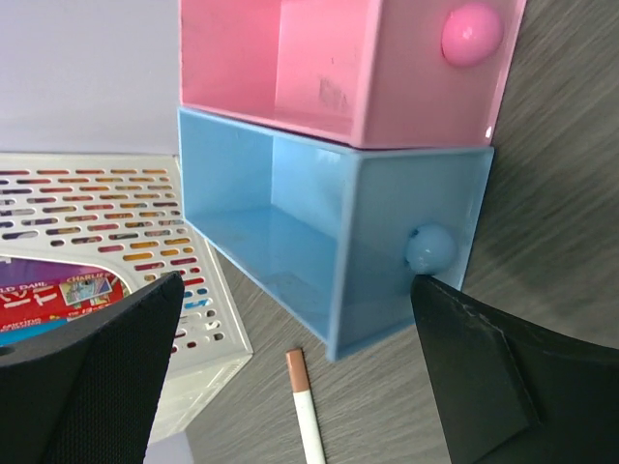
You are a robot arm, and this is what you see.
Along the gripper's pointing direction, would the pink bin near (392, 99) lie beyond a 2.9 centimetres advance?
no
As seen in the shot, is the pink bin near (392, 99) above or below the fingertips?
above
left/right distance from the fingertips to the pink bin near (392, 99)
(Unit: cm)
right 3 centimetres
